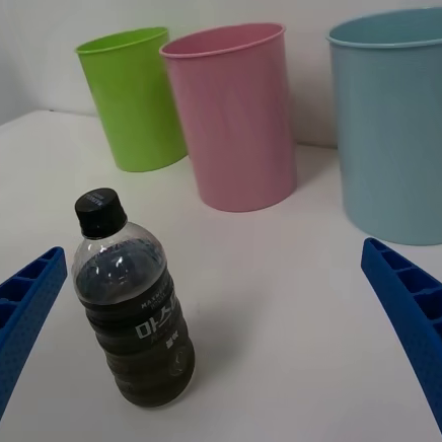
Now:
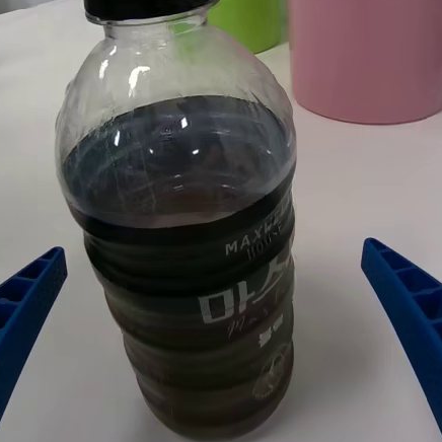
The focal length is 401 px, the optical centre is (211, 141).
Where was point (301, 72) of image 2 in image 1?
[199, 181]
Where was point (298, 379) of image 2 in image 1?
[198, 369]
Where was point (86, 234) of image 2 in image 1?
[86, 309]
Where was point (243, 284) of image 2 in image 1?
[152, 319]
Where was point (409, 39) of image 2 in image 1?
[255, 159]
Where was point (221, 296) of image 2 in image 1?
[144, 325]
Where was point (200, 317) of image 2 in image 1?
[137, 336]
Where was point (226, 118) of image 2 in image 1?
[135, 259]
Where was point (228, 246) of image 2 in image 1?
[142, 305]
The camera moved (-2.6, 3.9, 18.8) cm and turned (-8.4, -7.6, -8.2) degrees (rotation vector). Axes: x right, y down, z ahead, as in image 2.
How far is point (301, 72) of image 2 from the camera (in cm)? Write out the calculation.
Same point in image 1: (199, 181)
Lens distortion: small
Without the rotation = (199, 181) rotated by (8.4, 7.6, 8.2) degrees = (251, 124)
Parallax in y = 124 - 72 = 52 px
Pixels from centre = 124 - 141 = -17 px
Depth = (focal length * move down - pixels from centre * move ahead) / parallax = (401 * 3.9 - (-17) * 18.8) / 52 = (1563.9 - (-319.6)) / 52 = 1883.5 / 52 = 36.2 cm
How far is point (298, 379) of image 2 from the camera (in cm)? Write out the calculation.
Same point in image 1: (198, 369)
Lens distortion: small
Without the rotation = (198, 369) rotated by (8.4, 7.6, 8.2) degrees = (224, 297)
Parallax in y = 297 - 379 = -82 px
Pixels from centre = 297 - 141 = 156 px
Depth = (focal length * move down - pixels from centre * move ahead) / parallax = (401 * 3.9 - 156 * 18.8) / (-82) = (1563.9 - 2932.8) / (-82) = -1368.9 / (-82) = 16.7 cm
